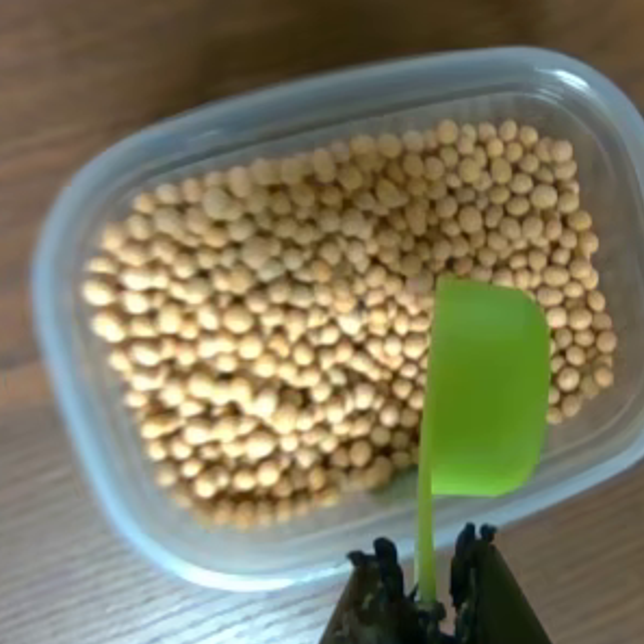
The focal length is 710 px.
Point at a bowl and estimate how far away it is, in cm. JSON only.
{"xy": [532, 85], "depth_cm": 18.3}
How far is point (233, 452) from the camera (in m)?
0.189
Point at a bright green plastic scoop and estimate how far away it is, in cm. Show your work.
Location: (488, 348)
Edges: (422, 438), (539, 449)
Apparent span = √((539 − 422)² + (449 − 438)²) = 118 px
Physical span ≈ 2.1 cm
Depth = focal length × physical span ÷ apparent span = 710 × 2.1 ÷ 118 = 12.6 cm
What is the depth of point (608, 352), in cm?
21.1
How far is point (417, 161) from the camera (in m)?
0.196
